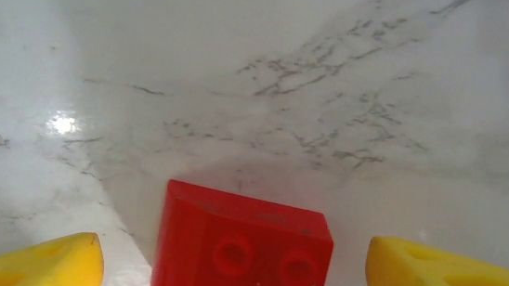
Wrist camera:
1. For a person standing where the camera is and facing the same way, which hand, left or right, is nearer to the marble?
left
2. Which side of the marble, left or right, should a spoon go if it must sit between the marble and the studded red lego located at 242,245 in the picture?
right
